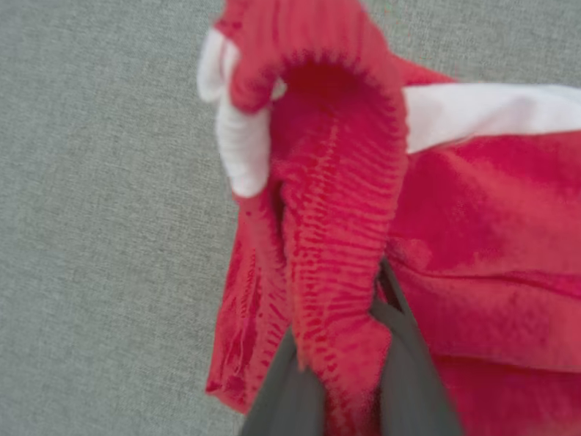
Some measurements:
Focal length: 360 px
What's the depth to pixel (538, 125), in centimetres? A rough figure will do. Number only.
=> 13
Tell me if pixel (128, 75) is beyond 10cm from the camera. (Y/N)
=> Y
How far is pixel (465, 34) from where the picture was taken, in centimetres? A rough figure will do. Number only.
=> 15
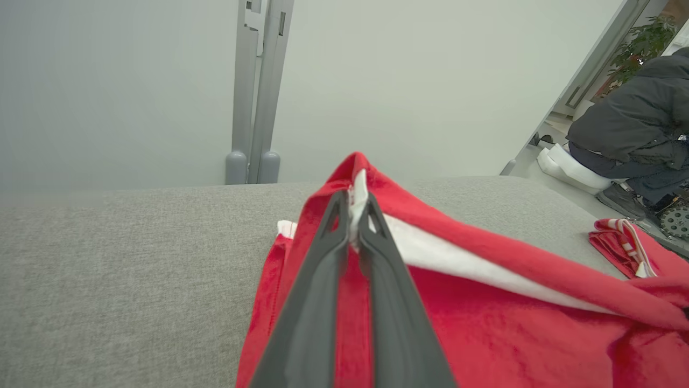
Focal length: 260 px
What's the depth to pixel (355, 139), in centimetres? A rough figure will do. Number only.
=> 63
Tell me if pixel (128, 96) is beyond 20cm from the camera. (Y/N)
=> Y
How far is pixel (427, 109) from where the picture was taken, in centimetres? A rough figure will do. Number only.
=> 66
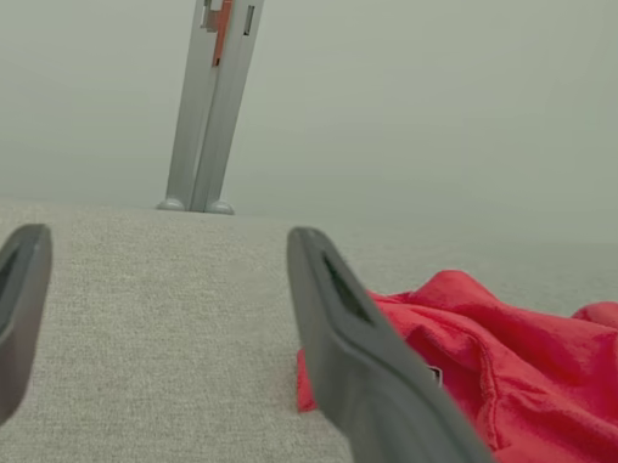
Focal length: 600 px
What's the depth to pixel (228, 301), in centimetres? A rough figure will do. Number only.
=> 36
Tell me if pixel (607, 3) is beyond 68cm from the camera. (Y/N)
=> Y
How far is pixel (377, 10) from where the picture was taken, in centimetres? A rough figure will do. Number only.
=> 77
